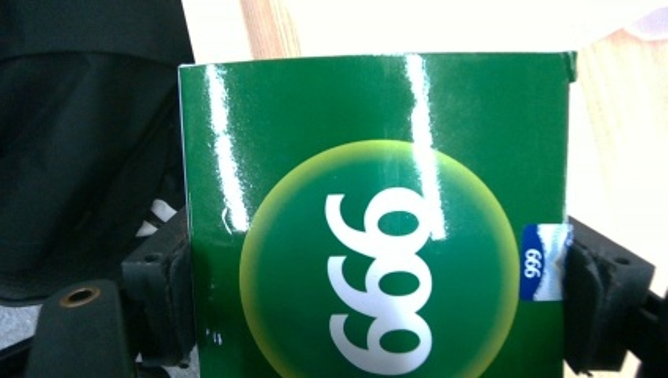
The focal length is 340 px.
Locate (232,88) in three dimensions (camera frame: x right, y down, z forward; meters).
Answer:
(-0.020, -0.020, 0.067)

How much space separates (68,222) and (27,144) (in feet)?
0.207

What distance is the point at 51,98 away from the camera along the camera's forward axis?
0.215 m

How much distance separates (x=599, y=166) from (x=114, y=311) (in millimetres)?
275

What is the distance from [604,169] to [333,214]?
24.0 centimetres

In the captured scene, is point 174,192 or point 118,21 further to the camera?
point 174,192

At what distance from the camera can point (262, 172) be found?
0.068 m

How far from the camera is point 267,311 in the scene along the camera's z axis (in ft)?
0.234

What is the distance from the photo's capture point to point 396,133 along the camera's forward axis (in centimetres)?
6.6

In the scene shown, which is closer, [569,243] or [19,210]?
[569,243]

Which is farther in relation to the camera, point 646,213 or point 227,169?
point 646,213

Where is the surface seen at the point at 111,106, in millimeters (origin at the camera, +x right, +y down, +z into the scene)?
(-153, -57, 234)

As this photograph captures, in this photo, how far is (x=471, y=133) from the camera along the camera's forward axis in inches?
2.62

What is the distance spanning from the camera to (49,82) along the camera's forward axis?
0.697 ft

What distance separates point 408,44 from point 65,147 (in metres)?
0.235

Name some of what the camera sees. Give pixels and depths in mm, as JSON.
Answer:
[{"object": "glossy green carton box", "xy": [378, 213], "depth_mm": 68}]

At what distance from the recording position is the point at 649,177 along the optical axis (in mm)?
228

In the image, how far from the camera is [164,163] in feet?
1.010
